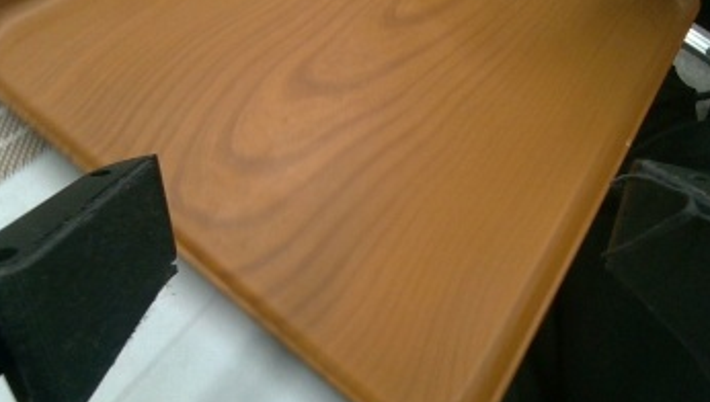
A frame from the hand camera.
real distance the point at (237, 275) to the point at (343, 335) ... 0.047 m
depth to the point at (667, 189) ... 0.072 m
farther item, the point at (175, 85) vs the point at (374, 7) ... the point at (374, 7)
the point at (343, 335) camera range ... 0.170 m
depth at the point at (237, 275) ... 0.170 m
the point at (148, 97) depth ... 0.194 m
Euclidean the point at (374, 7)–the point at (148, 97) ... 0.129 m
